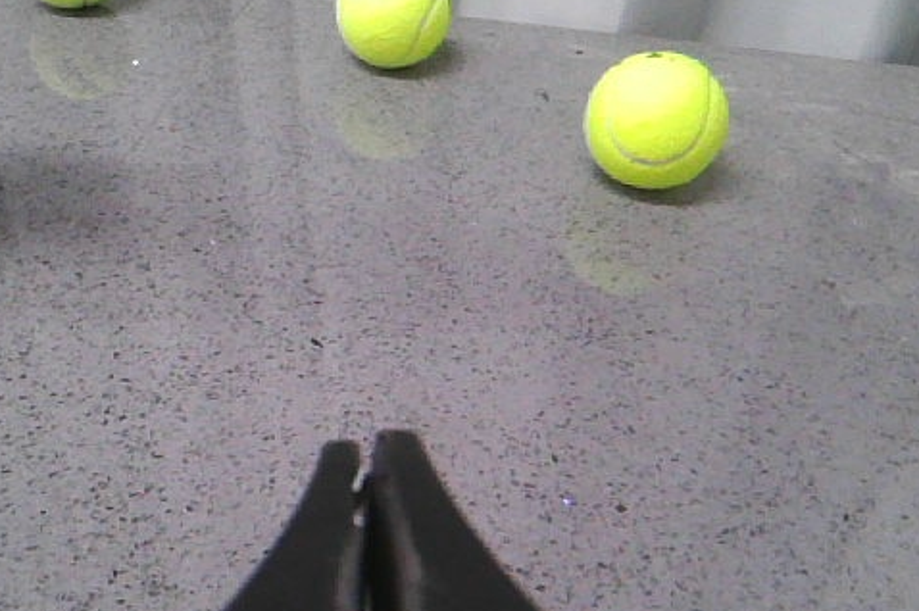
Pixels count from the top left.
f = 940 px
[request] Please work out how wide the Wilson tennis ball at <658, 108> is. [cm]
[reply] 6.5 centimetres
